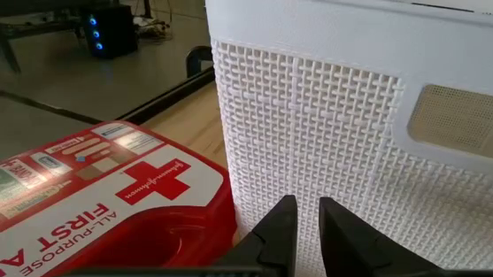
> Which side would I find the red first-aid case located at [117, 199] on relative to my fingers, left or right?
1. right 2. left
2
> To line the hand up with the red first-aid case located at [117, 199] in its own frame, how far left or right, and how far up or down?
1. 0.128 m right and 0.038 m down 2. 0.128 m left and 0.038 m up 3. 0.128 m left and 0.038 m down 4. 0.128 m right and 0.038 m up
3
